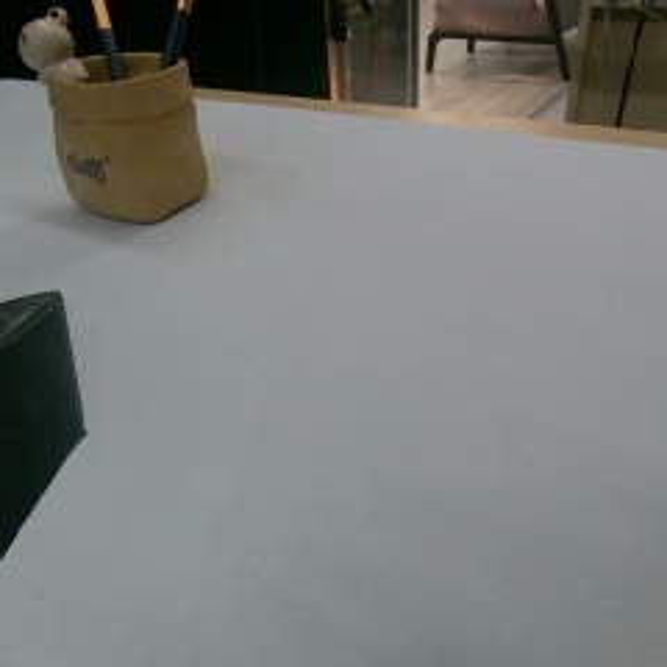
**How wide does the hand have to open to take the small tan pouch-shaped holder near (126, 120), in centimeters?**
7.7cm

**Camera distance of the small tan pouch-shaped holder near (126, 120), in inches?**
12.0in

